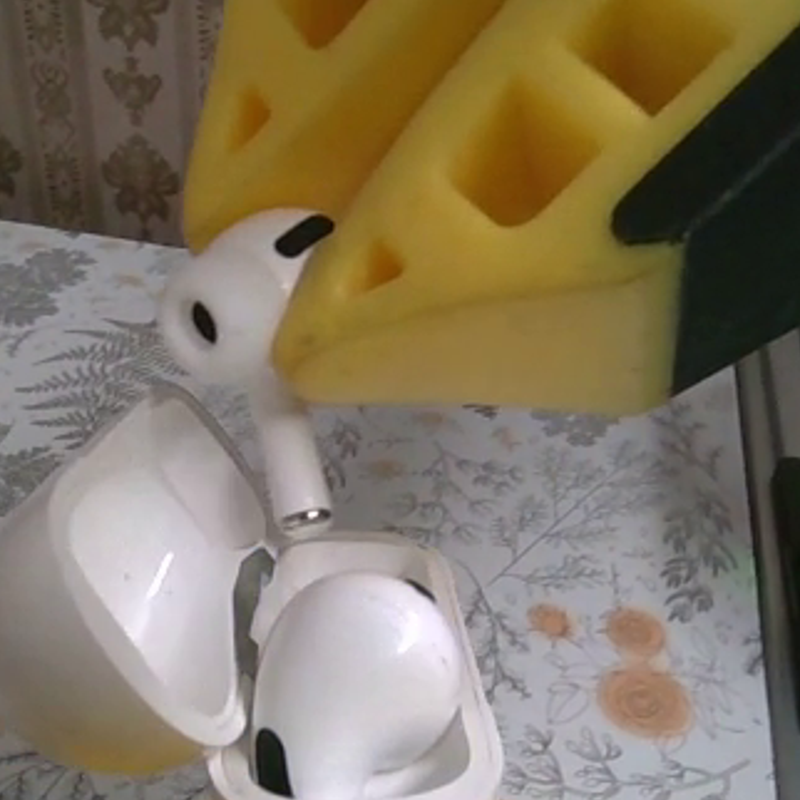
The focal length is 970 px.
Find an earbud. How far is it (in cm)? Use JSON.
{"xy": [359, 669], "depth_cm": 6.7}
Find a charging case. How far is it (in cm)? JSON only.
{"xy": [132, 587], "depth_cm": 6.8}
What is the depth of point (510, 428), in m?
0.56
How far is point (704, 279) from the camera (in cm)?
7.7
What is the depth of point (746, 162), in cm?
6.7
